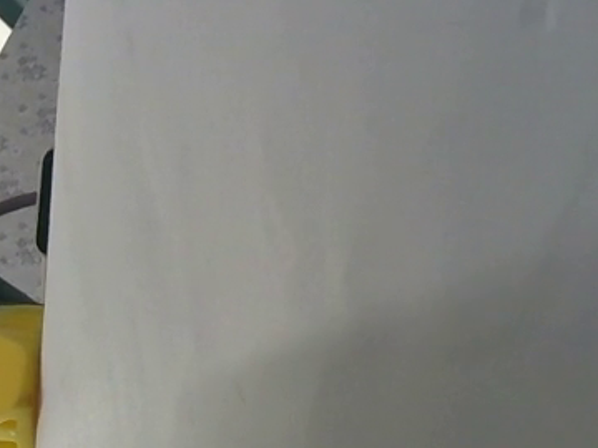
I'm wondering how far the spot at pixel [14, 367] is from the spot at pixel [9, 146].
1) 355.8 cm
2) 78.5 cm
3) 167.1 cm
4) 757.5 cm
2) 78.5 cm
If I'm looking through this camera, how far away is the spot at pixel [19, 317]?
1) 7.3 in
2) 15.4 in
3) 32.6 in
1) 7.3 in
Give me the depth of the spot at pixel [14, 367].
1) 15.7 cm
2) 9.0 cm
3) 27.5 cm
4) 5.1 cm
1) 15.7 cm
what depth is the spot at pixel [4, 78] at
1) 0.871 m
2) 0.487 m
1) 0.871 m
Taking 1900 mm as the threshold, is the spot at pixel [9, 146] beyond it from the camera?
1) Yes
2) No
2) No
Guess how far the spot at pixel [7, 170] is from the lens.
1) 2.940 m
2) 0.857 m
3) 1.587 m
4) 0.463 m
2) 0.857 m
